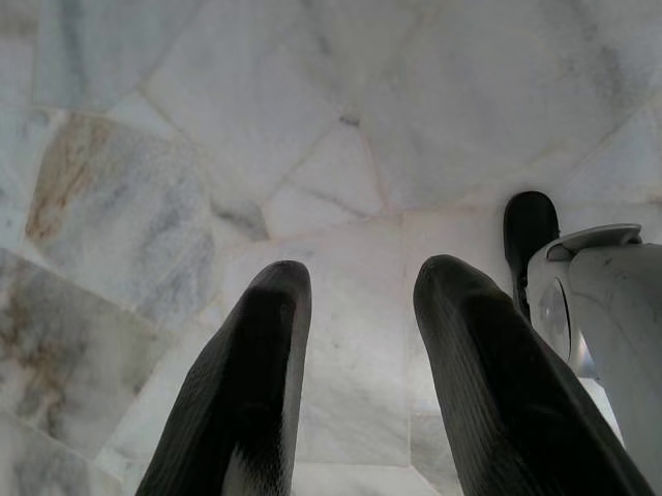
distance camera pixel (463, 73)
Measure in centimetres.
That's 59 cm.
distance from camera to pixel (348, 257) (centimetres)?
65 cm, roughly.
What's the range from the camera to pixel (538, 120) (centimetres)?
Its depth is about 58 cm.
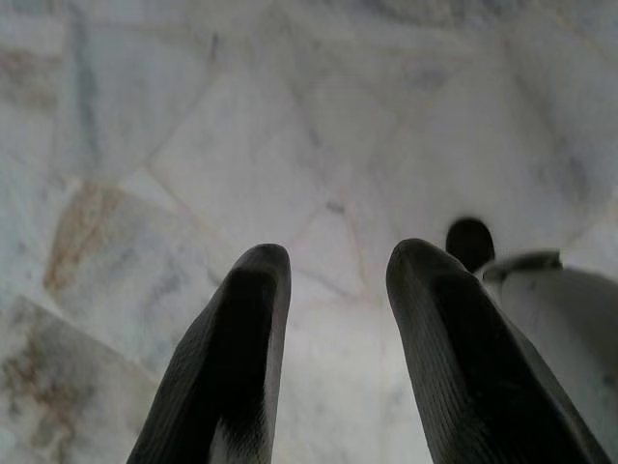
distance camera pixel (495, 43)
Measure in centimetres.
That's 58 cm.
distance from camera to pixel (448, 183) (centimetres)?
61 cm, roughly.
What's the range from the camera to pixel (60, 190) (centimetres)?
Its depth is about 78 cm.
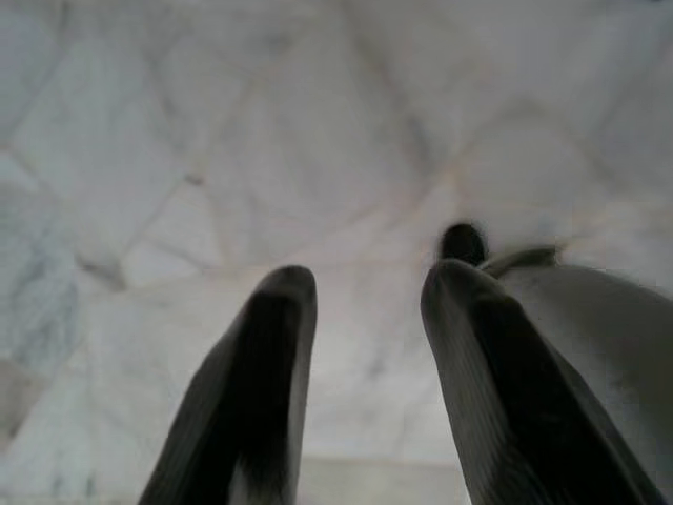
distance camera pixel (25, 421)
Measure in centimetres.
That's 79 cm.
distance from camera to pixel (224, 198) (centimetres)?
67 cm, roughly.
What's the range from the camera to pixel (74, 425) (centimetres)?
Its depth is about 78 cm.
